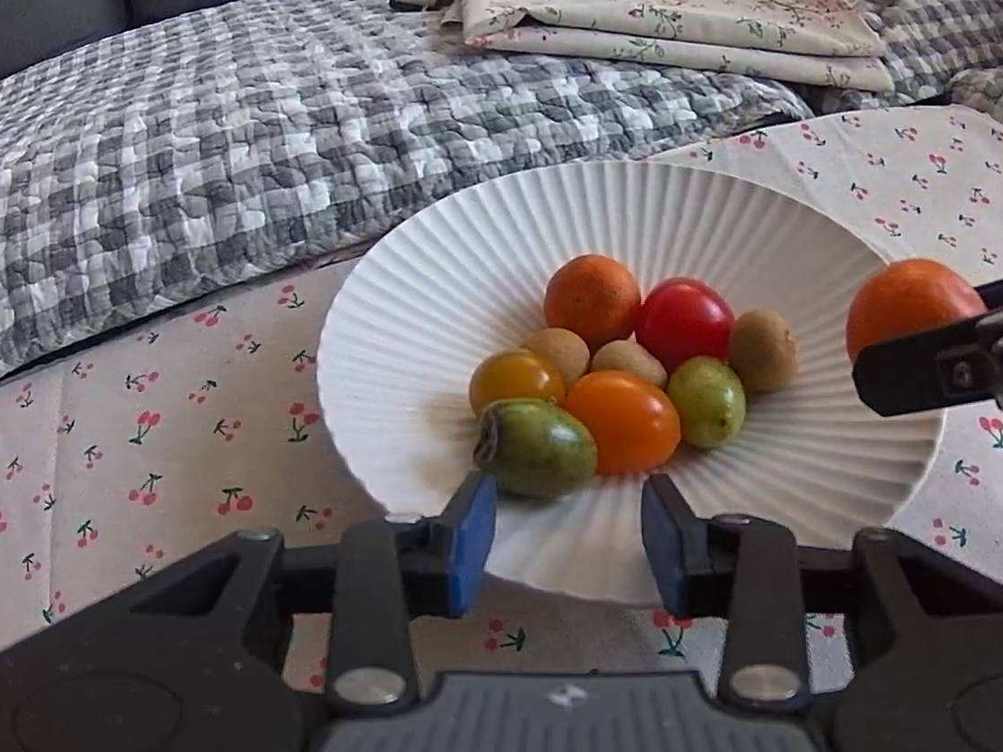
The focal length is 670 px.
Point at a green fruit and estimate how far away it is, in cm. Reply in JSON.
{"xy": [532, 446], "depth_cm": 17.7}
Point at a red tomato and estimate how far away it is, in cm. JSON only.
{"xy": [683, 320], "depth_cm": 23.6}
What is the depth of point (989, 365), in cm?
11.9
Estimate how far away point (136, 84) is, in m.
0.418
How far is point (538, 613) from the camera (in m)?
0.187
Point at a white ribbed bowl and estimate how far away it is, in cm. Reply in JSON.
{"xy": [452, 291], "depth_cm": 26.0}
